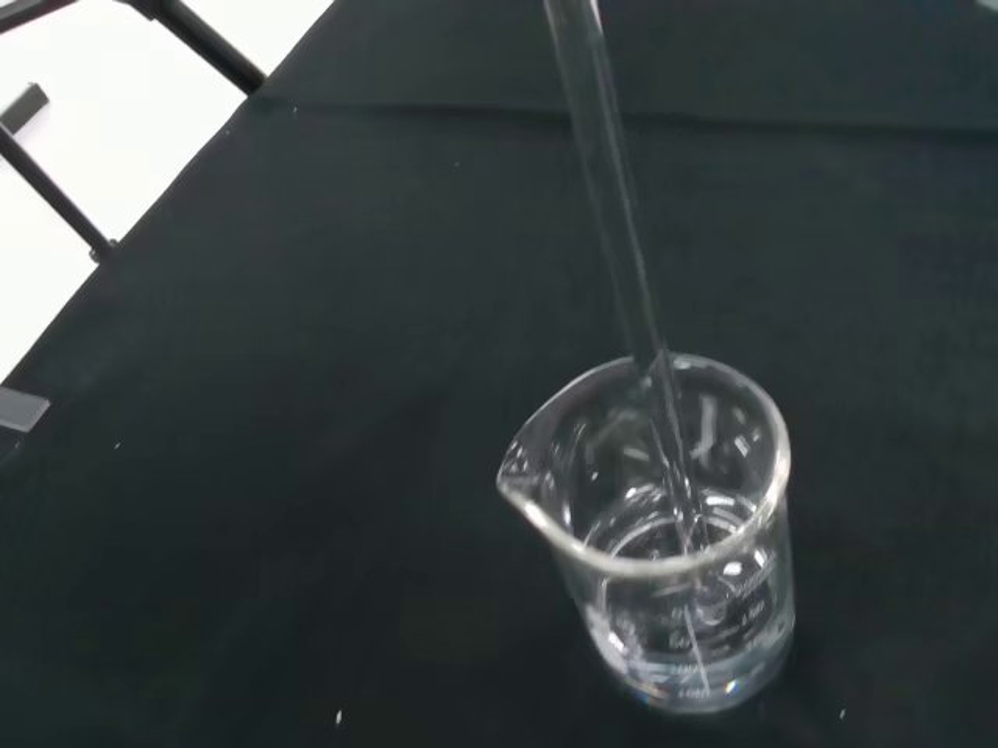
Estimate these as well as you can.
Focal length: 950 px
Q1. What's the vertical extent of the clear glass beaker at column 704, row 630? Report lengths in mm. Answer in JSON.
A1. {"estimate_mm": 96}

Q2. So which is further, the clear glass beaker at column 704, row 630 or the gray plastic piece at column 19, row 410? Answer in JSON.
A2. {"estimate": "gray plastic piece"}

